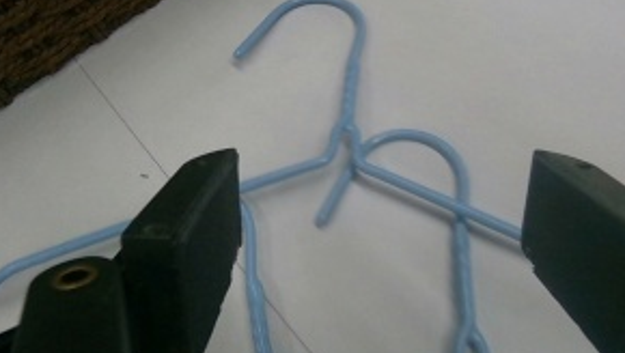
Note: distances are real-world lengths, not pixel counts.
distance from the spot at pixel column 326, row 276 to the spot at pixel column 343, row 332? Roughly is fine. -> roughly 2 cm
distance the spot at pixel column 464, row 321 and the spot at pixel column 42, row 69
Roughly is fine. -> roughly 21 cm
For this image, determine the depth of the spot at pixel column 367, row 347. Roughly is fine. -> roughly 17 cm
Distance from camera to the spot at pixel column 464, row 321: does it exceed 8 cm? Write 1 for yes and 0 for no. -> 1
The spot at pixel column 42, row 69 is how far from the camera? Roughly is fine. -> roughly 22 cm
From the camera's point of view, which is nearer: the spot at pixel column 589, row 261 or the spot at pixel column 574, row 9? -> the spot at pixel column 589, row 261
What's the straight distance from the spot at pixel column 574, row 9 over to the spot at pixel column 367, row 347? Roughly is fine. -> roughly 18 cm
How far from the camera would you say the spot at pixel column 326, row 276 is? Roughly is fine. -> roughly 18 cm
